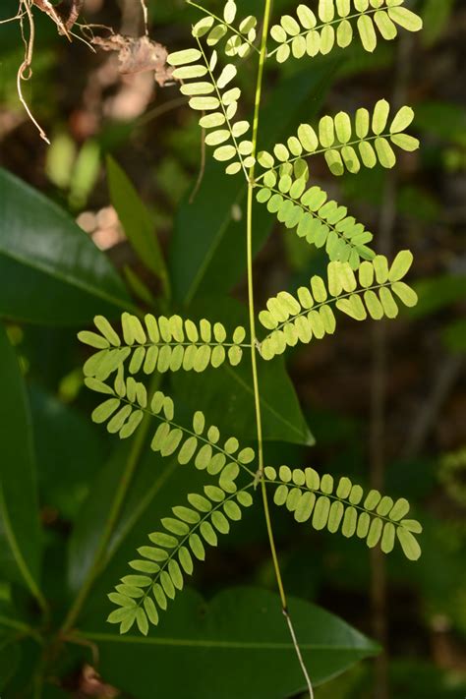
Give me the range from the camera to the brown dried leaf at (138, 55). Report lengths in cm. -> 42.1 centimeters.
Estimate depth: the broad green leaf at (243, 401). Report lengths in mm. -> 435 millimeters.
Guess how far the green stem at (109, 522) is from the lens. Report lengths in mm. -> 493 millimeters.
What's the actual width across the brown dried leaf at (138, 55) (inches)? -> 0.5 inches.
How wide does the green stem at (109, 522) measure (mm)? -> 3 millimeters.
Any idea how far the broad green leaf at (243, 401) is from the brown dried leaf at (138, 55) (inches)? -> 4.5 inches.
